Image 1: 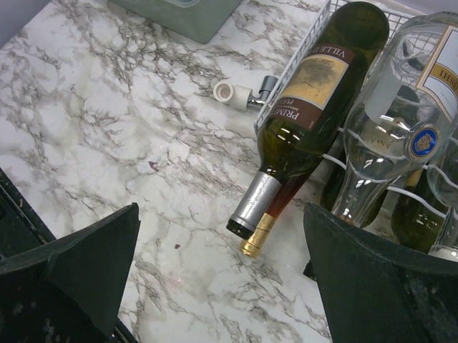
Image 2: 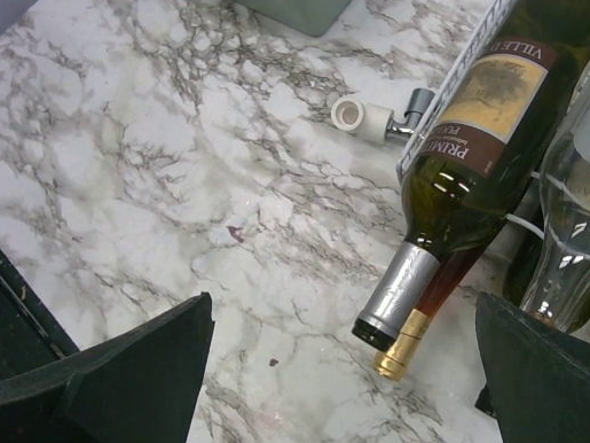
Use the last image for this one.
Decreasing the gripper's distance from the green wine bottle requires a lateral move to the right.
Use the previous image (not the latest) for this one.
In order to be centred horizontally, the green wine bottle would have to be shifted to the left.
